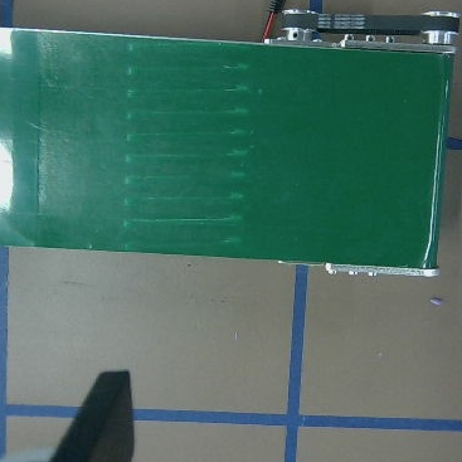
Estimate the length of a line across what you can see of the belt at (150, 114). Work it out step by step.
Real span: about 14.8 cm
Opposite edges: (143, 252), (155, 37)
Span in the image = sqrt((155 - 143)^2 + (252 - 37)^2) = 215 px
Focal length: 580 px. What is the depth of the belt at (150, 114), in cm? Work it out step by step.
Distance = focal length * real span / span in the image = 580 * 14.8 / 215 = 39.9 cm
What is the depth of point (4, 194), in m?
0.401
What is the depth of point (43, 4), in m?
0.457
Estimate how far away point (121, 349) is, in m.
0.487
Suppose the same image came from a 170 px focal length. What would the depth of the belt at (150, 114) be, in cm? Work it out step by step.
Distance = focal length * real span / span in the image = 170 * 14.8 / 215 = 11.7 cm
